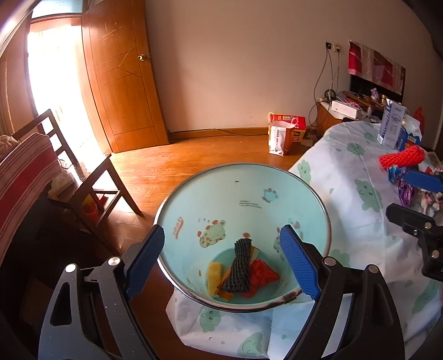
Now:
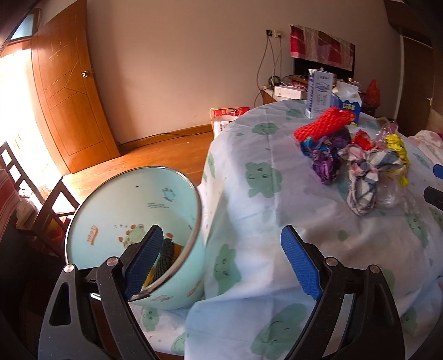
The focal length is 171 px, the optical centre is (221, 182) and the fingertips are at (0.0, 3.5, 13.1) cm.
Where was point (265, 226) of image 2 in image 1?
[376, 235]
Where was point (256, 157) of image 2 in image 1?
[359, 175]
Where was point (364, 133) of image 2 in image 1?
[430, 170]
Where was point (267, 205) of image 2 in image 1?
[377, 218]
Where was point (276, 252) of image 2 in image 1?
[385, 255]
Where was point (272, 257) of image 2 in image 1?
[383, 259]
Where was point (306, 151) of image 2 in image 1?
[390, 177]
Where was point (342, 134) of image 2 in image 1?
[415, 167]
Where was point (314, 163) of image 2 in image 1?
[400, 188]
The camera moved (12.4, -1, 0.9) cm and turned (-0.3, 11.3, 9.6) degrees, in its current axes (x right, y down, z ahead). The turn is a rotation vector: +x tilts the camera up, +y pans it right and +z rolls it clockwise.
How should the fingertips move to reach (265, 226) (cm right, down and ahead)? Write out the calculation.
Same point in image 1: (376, 235)
Lens distortion: too large to triangulate
Depth ≈ 16.3 cm
Right of the camera ≈ 4.4 cm
Down from the camera ≈ 4.5 cm
From the fingertips = (right, down, depth) - fingertips = (4.4, 4.5, 16.3) - (0.0, 3.5, 13.1) = (4.4, 1.0, 3.2) cm
If I closed now, would that point be between the fingertips? no
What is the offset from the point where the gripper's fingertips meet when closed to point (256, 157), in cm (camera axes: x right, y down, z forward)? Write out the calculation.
Same point in image 1: (359, 175)
Lens distortion: too large to triangulate
Depth ≈ 24.3 cm
Right of the camera = (x - centre x) × depth / focal length = (256 - 221) × 24.3 / 171 = 5.0 cm
Down from the camera = (y - centre y) × depth / focal length = (157 - 182) × 24.3 / 171 = -3.6 cm
From the fingertips = (right, down, depth) - fingertips = (5.0, -3.6, 24.3) - (0.0, 3.5, 13.1) = (5.0, -7.1, 11.2) cm
If I closed now, would that point be between the fingertips? no
